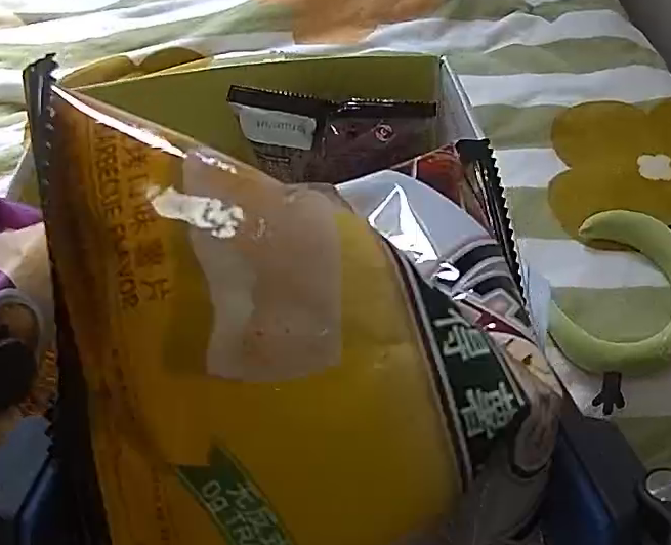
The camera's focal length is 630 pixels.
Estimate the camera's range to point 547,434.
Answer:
about 93mm
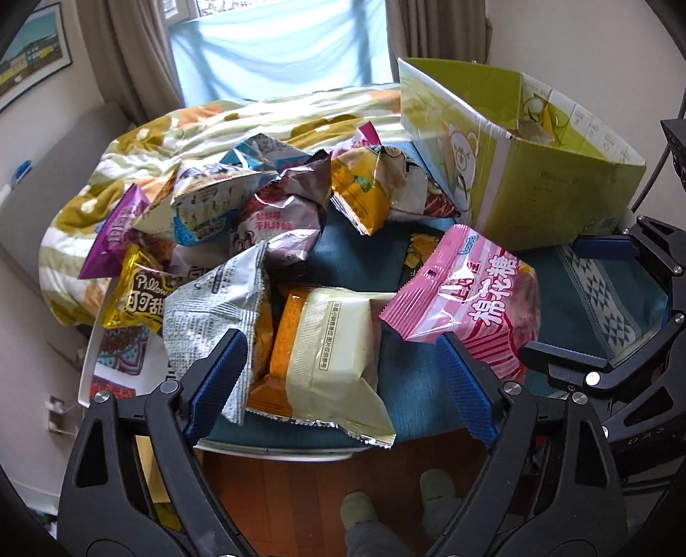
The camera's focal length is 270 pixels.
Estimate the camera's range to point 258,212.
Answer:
about 186mm
